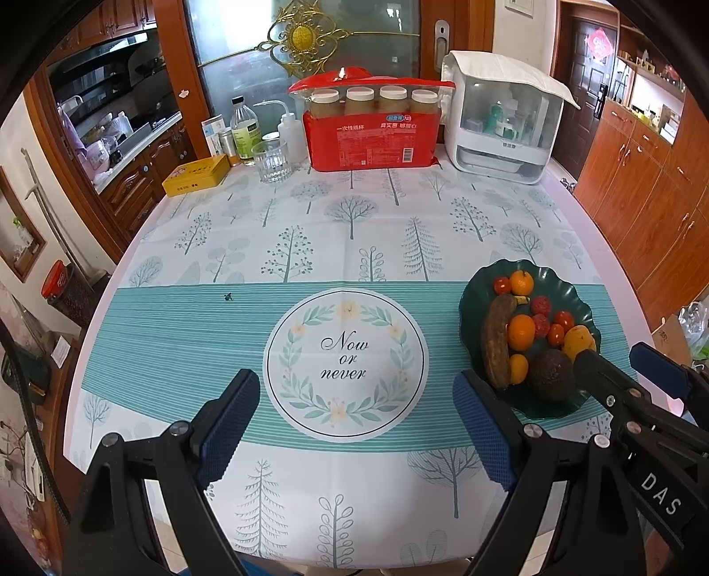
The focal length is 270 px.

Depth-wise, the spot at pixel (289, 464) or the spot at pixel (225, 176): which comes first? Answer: The spot at pixel (289, 464)
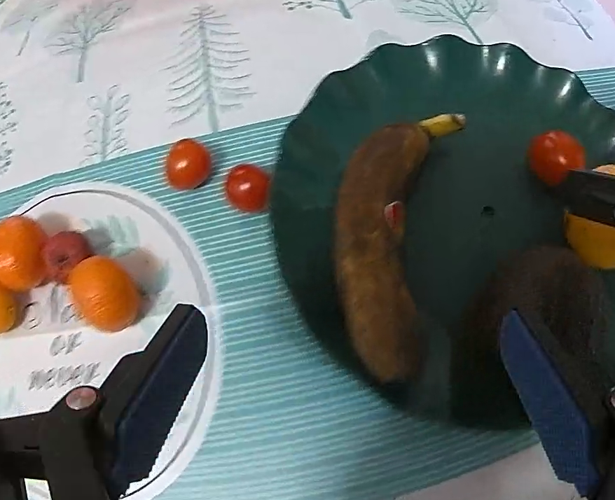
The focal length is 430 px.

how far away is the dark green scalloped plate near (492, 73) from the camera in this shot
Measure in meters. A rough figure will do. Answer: 0.25 metres
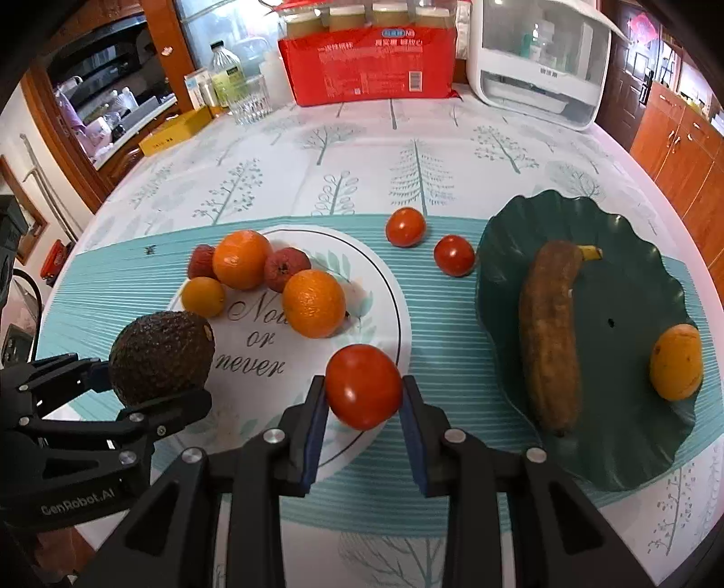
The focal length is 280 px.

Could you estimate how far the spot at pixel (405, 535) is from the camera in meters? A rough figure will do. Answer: 0.11 metres
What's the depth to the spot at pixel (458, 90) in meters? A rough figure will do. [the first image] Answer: 0.40 metres
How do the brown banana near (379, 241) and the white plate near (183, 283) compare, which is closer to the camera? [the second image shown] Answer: The brown banana
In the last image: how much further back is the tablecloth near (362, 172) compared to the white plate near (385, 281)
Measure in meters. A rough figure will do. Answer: 0.07 metres
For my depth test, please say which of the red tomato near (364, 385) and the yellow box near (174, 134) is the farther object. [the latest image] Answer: The yellow box
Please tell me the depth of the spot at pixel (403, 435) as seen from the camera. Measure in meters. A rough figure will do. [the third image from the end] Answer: 0.27 metres
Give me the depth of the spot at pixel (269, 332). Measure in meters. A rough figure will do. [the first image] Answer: 0.35 metres
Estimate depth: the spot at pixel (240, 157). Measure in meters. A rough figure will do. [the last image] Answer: 0.32 metres
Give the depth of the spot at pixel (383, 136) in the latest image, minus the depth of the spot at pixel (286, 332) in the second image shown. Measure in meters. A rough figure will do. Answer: 0.08 metres
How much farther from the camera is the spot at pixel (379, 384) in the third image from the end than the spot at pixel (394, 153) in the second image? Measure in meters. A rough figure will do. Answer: 0.09 metres
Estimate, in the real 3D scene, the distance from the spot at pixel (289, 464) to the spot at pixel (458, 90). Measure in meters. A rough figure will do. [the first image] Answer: 0.69 metres
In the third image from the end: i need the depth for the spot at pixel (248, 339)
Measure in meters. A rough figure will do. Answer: 0.35 metres
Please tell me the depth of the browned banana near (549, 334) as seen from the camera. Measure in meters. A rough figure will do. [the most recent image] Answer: 0.12 metres
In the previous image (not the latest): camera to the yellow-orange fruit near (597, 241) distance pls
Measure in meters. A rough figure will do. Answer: 0.18 metres
